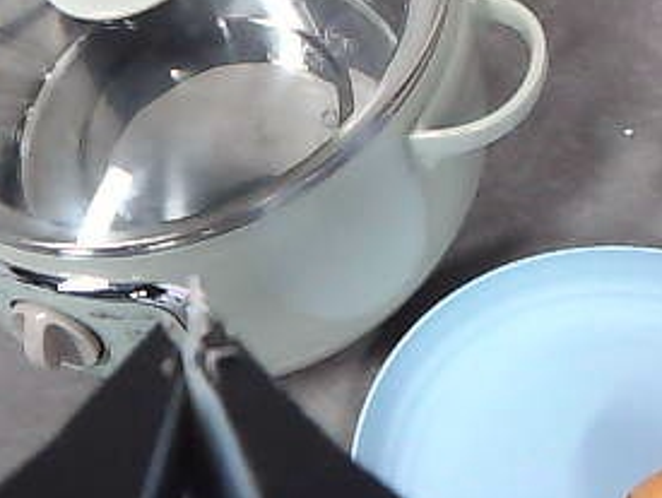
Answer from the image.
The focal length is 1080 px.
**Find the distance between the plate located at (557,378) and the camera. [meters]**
0.458 m.

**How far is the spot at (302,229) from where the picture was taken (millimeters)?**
386 mm.

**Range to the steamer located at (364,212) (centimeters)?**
40.0 cm.

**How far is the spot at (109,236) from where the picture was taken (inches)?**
14.8 in.

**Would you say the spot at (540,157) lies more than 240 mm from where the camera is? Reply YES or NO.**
YES.

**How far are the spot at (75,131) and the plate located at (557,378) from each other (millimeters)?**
243 mm.

